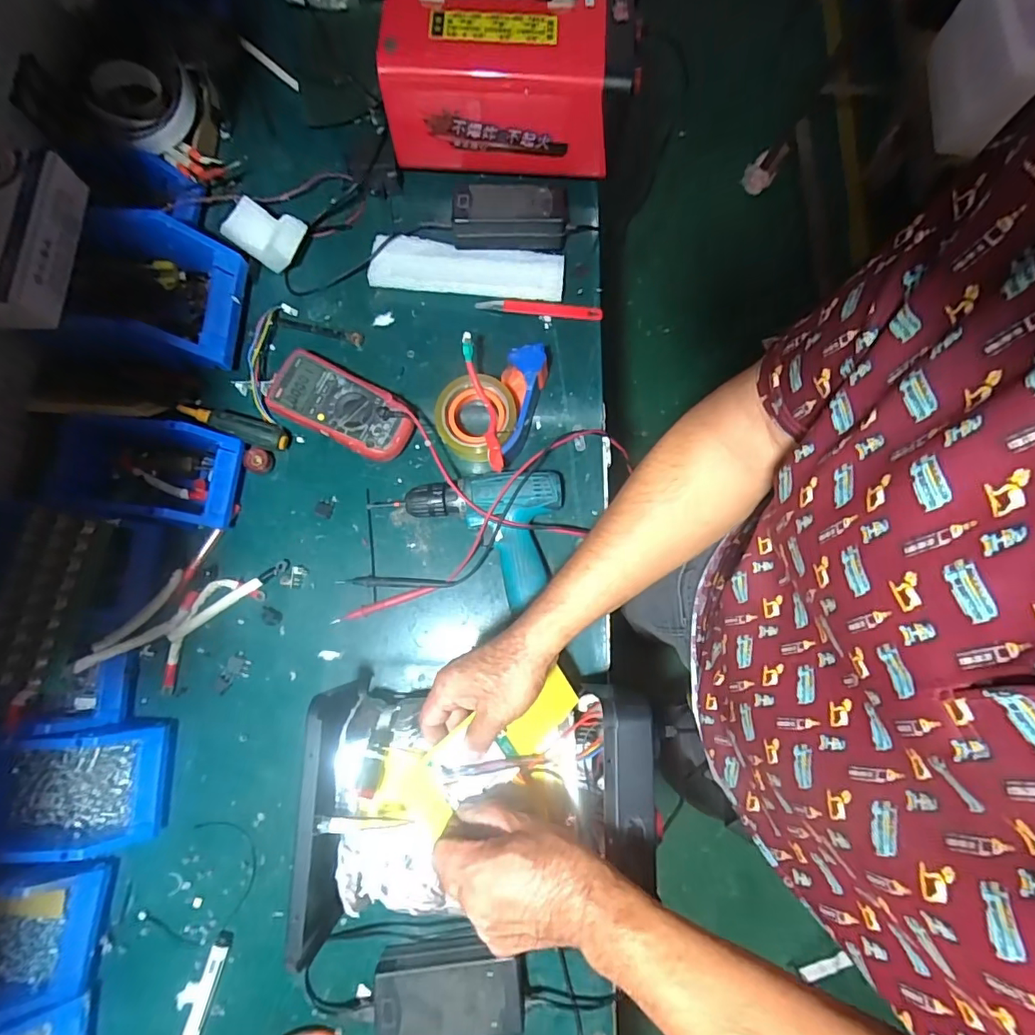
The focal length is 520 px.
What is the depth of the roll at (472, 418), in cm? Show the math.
Edge pixels: (481, 373), (481, 465)
Real span across the view ≈ 11.5 cm
Apparent span = 465 - 373 = 92 px
Depth = focal length × real span / apparent span = 520 × 11.5 / 92 = 65.0 cm
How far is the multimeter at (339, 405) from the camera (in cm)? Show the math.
Edge pixels: (275, 373), (410, 441)
Real span across the view ≈ 18.9 cm
Apparent span = √((410 - 275)² + (441 - 373)²) = 151 px
Depth = focal length × real span / apparent span = 520 × 18.9 / 151 = 65.1 cm
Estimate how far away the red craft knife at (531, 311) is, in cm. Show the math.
Edge pixels: (476, 304), (603, 315)
Real span across the view ≈ 17.2 cm
Apparent span = √((603 - 476)² + (315 - 304)²) = 127 px
Depth = focal length × real span / apparent span = 520 × 17.2 / 127 = 70.4 cm
